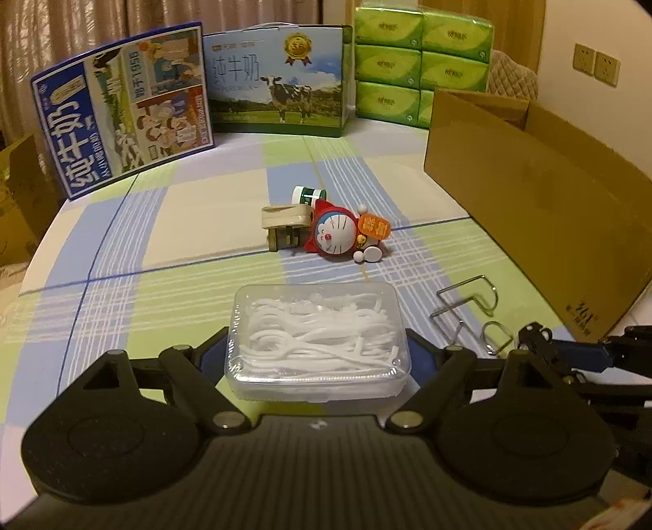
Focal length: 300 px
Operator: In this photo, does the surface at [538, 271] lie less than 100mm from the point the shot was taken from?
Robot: no
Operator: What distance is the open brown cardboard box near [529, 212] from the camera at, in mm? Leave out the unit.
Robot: 245
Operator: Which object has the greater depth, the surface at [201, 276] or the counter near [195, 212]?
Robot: counter near [195, 212]
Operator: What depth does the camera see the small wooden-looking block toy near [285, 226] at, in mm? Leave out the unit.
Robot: 290
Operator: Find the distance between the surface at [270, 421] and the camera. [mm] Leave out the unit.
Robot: 60
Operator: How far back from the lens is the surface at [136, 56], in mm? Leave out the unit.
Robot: 312
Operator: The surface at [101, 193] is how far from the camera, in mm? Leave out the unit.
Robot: 396
